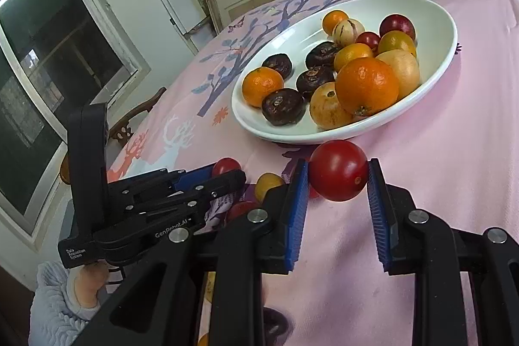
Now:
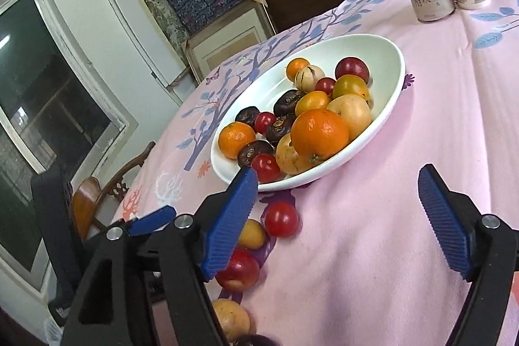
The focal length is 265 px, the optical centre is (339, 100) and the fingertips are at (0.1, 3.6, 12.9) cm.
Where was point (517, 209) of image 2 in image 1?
out of view
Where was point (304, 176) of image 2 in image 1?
[343, 131]
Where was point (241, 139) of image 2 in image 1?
[269, 85]
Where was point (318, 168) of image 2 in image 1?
[361, 123]
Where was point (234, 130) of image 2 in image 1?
[262, 75]
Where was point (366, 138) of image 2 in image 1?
[414, 98]
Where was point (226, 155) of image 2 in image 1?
[249, 102]
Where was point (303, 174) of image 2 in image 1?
[342, 128]
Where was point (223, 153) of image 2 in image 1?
[246, 99]
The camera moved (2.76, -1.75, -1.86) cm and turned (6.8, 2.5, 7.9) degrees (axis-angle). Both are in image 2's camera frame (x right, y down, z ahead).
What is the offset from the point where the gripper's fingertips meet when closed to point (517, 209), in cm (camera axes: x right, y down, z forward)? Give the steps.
Same point in image 1: out of view, so can't triangulate
Estimated depth ≈ 13.0 cm
Right of the camera ≈ 11.4 cm
Down from the camera ≈ 7.0 cm
From the fingertips = (right, down, depth) − fingertips = (11.4, 7.0, 13.0) − (0.1, 3.6, 12.9) = (11.3, 3.4, 0.1) cm
If I closed now, would that point be between the fingertips? no
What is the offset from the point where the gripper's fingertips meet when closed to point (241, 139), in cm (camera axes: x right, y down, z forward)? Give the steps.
Same point in image 1: (269, 85)
Lens distortion: too large to triangulate
Estimated depth ≈ 28.6 cm
Right of the camera ≈ -11.2 cm
Down from the camera ≈ 4.5 cm
From the fingertips = (right, down, depth) − fingertips = (-11.2, 4.5, 28.6) − (0.1, 3.6, 12.9) = (-11.3, 0.9, 15.7) cm
If I closed now, would that point be between the fingertips? no
